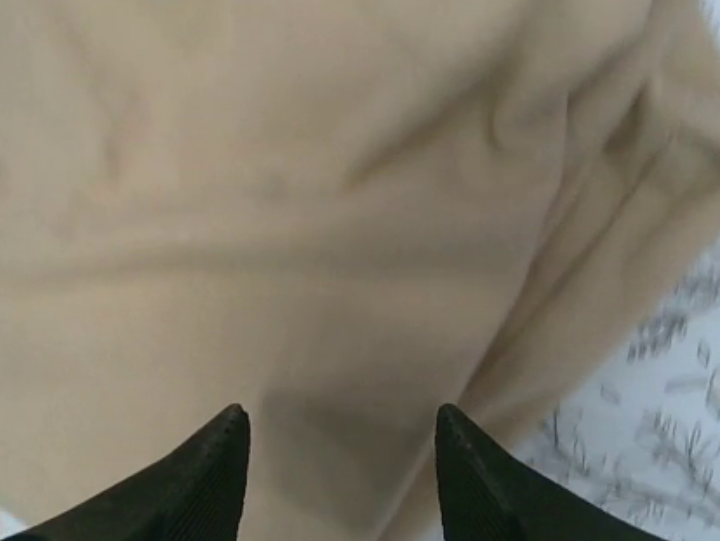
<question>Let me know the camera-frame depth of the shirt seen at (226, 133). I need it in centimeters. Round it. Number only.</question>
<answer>17</answer>
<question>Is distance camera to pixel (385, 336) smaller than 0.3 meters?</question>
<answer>yes</answer>
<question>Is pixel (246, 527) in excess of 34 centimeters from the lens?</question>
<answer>no</answer>
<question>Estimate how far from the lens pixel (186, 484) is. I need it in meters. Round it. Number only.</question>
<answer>0.09</answer>
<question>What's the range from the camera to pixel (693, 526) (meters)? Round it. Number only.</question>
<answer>0.17</answer>
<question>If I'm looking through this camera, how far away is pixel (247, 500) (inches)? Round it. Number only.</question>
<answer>7</answer>
